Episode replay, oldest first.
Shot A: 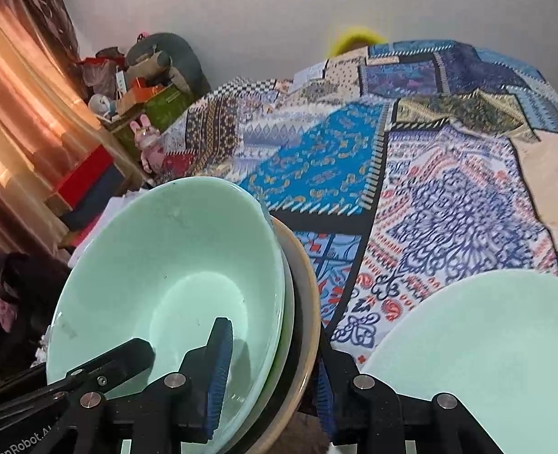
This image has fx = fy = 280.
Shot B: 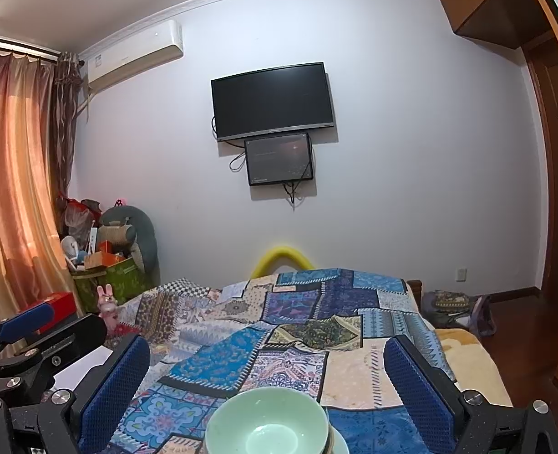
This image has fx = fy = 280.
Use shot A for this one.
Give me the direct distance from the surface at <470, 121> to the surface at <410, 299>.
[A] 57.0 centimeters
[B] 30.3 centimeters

B

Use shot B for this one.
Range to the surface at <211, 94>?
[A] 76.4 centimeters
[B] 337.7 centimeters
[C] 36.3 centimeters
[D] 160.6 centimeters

D

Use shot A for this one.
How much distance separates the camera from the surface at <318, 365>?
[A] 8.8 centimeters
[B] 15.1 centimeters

A

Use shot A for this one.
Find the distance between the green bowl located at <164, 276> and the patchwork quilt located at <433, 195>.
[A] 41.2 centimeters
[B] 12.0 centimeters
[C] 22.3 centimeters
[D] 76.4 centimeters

C

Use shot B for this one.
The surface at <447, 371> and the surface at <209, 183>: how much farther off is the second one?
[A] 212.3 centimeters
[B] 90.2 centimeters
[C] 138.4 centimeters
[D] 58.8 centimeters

C

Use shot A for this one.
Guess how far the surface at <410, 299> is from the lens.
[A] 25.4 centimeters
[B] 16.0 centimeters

B

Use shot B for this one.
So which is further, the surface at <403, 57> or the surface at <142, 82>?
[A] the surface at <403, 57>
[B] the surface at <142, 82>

B

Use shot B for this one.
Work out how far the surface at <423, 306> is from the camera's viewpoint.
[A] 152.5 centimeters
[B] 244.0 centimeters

A

